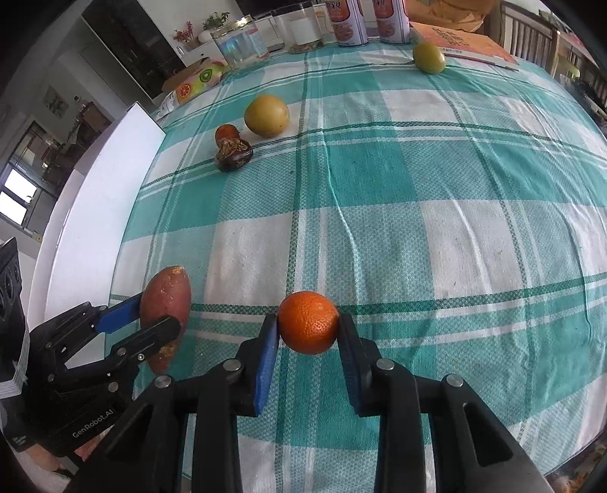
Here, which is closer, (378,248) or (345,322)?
(345,322)

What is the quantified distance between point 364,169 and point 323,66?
0.25m

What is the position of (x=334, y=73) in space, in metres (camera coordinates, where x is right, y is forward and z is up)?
(0.040, 0.262, 0.278)

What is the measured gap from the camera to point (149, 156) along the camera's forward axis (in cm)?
30.8

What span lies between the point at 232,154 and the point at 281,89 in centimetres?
16.8

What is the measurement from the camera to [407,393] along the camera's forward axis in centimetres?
6.2

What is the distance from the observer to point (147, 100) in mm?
2197

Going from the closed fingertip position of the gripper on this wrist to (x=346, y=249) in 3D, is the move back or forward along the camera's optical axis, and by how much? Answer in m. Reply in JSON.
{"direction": "forward", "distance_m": 0.033}

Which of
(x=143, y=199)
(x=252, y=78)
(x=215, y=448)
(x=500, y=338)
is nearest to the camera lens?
(x=215, y=448)

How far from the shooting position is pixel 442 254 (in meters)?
0.14

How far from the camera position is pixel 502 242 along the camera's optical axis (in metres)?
0.13

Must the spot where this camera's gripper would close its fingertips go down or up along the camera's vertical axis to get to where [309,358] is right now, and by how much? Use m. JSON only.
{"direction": "down", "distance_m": 0.027}

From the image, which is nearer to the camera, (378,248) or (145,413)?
(145,413)

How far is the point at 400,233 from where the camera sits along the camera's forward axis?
15.5 centimetres

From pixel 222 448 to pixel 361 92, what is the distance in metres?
0.33

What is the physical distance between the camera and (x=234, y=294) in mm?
175

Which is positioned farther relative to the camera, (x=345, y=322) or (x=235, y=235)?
(x=235, y=235)

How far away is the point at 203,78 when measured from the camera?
13.73 inches

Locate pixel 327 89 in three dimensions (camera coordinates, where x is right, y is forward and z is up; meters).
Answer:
(0.026, 0.246, 0.225)

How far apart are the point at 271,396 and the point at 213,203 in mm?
185

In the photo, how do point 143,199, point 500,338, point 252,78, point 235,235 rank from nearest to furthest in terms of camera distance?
point 500,338 < point 235,235 < point 143,199 < point 252,78

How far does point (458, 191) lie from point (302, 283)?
0.475ft

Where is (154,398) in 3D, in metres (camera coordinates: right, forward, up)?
(-0.051, 0.056, -0.046)

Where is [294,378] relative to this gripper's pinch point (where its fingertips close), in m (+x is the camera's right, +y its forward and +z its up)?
(-0.009, 0.011, -0.041)

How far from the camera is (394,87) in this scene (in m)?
0.22

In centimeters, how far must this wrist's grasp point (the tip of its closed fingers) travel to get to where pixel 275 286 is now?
4.9

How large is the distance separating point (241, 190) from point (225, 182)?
3.1 centimetres
